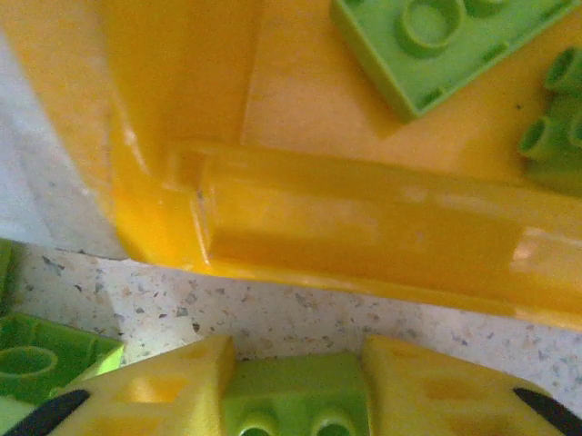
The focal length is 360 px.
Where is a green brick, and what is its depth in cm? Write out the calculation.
Location: (314, 395)
Opposite edges: (225, 394), (366, 394)
Size in the image = 366 - 225 = 141 px
Real size ~ 3.1 cm
Distance from the camera = focal length * real size / size in the image = 360 * 3.1 / 141 = 7.9 cm
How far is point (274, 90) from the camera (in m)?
0.09
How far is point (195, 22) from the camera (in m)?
0.04
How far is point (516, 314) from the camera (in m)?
0.06
